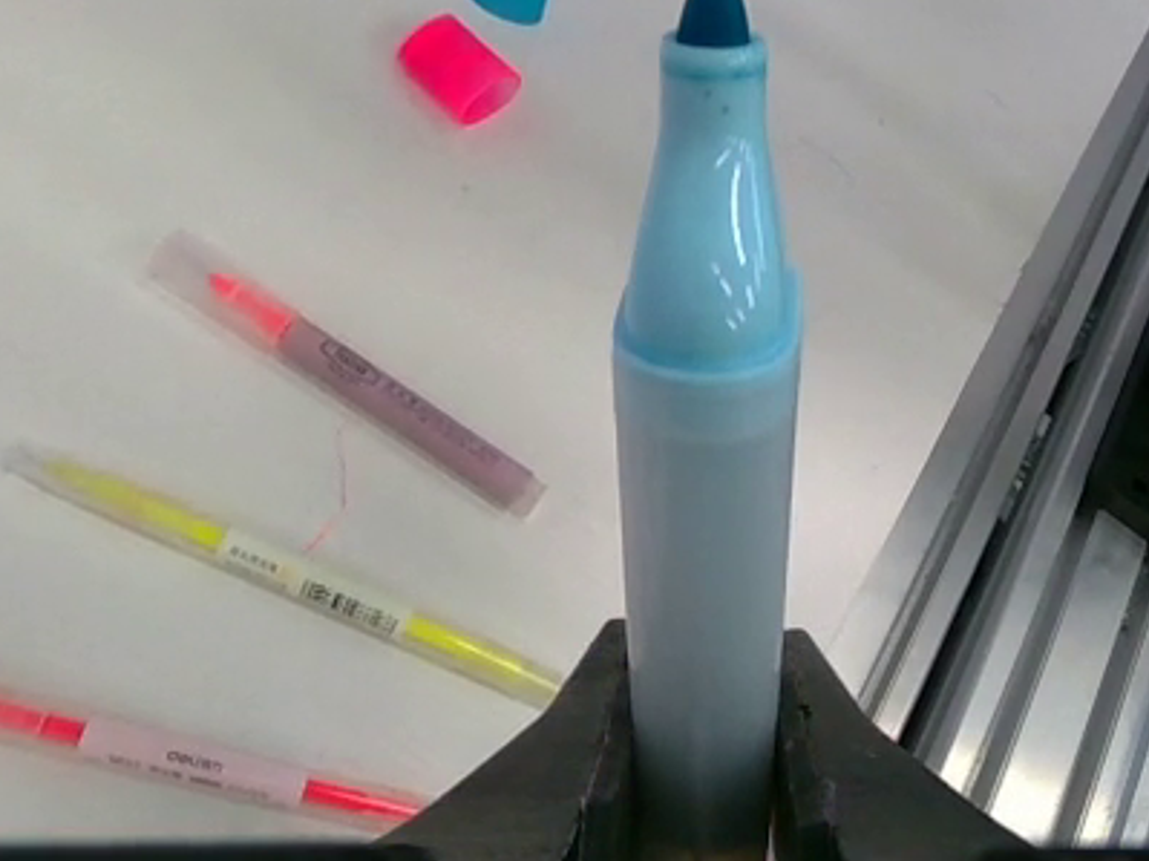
Prompt: How far should the jaws open to grab the pink cap?
Response: 33 millimetres

Prompt: Estimate how far from the lens the pink cap is.
Response: 351 millimetres

Prompt: What is the distance between the camera and the pale-blue marker seen at (706, 332)?
Response: 78 millimetres

